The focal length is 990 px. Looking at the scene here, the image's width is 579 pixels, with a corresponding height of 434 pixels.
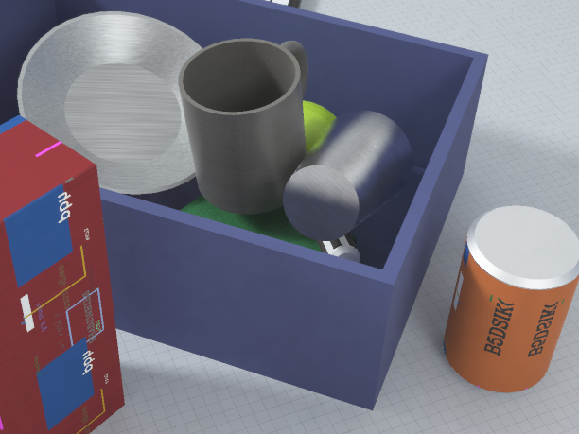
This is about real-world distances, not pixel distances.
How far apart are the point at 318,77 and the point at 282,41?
0.04 meters

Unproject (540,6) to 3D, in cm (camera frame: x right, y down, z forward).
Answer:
(26.5, -22.3, 103.7)

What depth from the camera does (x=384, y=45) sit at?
0.76 meters

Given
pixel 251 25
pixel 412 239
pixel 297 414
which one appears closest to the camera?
pixel 412 239

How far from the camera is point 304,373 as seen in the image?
2.116 ft

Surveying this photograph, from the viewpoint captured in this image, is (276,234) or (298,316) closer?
(298,316)

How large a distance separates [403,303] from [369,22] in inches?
17.05

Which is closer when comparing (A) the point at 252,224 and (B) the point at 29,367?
(B) the point at 29,367

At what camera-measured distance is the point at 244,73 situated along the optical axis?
2.278 ft

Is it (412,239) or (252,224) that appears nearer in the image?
(412,239)

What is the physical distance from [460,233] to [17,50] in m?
0.39

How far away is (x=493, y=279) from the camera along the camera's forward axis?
0.59 m

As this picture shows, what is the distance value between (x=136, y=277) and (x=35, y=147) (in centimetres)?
15.5

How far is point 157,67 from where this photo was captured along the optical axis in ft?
2.54

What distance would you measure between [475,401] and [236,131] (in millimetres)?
238

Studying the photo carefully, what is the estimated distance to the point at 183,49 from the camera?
0.77 metres

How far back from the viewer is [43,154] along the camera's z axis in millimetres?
507

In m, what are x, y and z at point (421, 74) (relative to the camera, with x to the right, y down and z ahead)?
(0.103, -0.111, 0.767)

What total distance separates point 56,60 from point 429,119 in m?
0.29

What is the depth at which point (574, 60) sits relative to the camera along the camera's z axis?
3.161 ft

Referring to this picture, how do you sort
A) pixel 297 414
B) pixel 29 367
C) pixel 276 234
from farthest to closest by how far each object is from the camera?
pixel 276 234, pixel 297 414, pixel 29 367

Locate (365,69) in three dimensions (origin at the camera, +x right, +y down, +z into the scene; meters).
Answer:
(0.060, -0.117, 0.783)

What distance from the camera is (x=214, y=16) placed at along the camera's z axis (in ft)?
2.64
